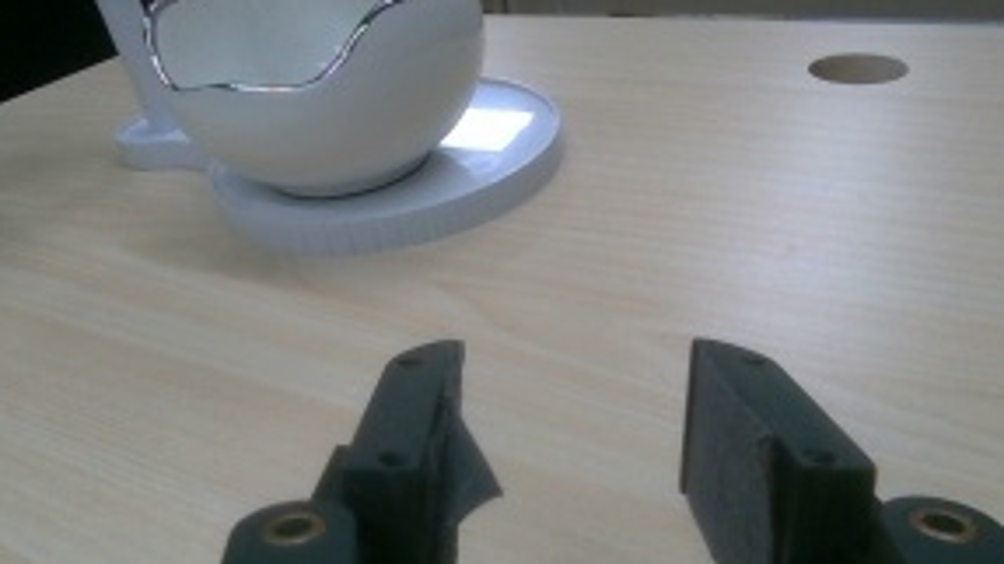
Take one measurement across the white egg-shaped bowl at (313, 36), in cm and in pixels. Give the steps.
Real size ≈ 12.9 cm
Opposite edges: (155, 63), (481, 63)
Size in the image = 481 − 155 = 326 px
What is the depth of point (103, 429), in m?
0.24
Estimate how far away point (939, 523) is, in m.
0.07
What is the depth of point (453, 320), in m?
0.27
